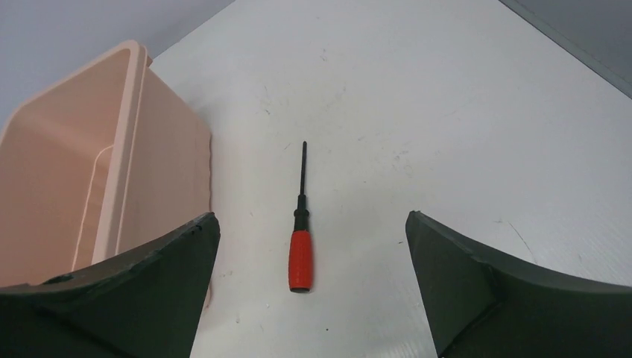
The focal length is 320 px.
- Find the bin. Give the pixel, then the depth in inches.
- x=67, y=171, 17 inches
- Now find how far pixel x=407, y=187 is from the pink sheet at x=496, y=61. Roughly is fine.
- I don't see the pink sheet anywhere in the frame.
